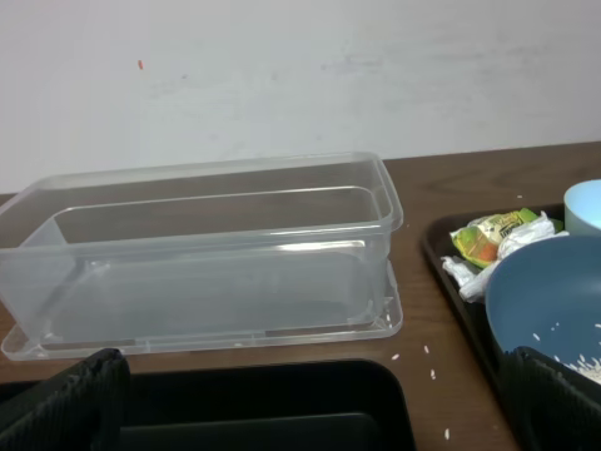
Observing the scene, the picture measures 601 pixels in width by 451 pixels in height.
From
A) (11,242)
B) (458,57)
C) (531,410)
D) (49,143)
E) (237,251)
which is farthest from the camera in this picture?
(49,143)

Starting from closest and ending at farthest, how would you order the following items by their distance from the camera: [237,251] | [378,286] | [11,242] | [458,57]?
[237,251] → [378,286] → [11,242] → [458,57]

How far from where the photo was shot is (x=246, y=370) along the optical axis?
257mm

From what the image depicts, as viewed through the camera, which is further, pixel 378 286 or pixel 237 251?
pixel 378 286

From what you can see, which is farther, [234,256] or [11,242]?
[11,242]

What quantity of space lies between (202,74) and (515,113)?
450mm

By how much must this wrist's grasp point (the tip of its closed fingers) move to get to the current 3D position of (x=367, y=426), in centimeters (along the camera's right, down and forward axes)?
(4.0, 9.3, 15.8)

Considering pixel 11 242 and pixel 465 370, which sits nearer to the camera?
pixel 465 370

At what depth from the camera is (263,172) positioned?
1.231ft

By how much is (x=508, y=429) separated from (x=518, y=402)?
0.201 m

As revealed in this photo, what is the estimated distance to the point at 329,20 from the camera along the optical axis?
0.518m

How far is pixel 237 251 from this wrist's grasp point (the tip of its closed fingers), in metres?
0.190

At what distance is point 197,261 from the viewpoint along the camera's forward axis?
284mm

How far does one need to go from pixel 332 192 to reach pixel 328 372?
174 millimetres

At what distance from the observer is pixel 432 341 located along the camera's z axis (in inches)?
12.11

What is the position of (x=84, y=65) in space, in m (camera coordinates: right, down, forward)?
(-0.283, -0.209, 0.538)

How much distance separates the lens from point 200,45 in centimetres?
52.9

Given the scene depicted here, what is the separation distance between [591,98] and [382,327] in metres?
0.516

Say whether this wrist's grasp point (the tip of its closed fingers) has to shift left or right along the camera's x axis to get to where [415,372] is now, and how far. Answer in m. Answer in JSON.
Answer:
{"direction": "right", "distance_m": 0.080}

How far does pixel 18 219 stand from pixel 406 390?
1.103ft

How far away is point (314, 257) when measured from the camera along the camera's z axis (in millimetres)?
284

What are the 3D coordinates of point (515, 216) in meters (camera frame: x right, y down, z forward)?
(0.214, -0.009, 0.397)

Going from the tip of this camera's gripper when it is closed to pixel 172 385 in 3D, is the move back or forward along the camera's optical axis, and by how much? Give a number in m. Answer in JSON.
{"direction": "forward", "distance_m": 0.165}

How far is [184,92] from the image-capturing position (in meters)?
0.558

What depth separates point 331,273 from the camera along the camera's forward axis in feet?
0.964

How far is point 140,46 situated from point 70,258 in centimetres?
35.5

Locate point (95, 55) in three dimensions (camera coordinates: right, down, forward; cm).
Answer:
(-26.5, -22.0, 53.3)
